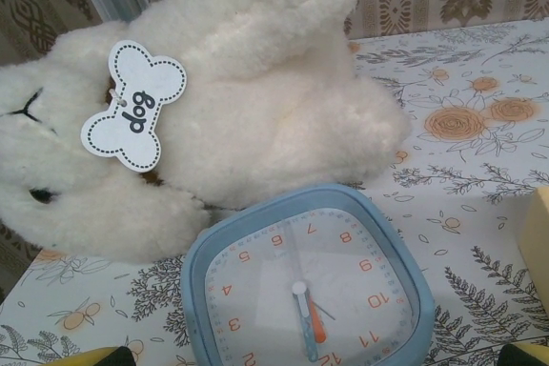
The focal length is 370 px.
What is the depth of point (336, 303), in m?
0.15
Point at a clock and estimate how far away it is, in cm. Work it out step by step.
Location: (308, 300)
Edges: (197, 361), (412, 258)
Apparent span = √((412 - 197)² + (361 - 258)²) = 238 px
True span ≈ 8.9 cm
Distance = focal length × true span / apparent span = 370 × 8.9 / 238 = 13.8 cm
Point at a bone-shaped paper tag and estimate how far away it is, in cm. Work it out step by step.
Location: (149, 81)
Edges: (116, 156), (153, 57)
Apparent span = √((153 - 116)² + (156 - 57)²) = 106 px
True span ≈ 4.7 cm
Distance = focal length × true span / apparent span = 370 × 4.7 / 106 = 16.4 cm
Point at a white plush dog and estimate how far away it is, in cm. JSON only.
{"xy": [274, 116], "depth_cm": 17.9}
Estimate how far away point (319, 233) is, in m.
0.17
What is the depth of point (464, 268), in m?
0.18
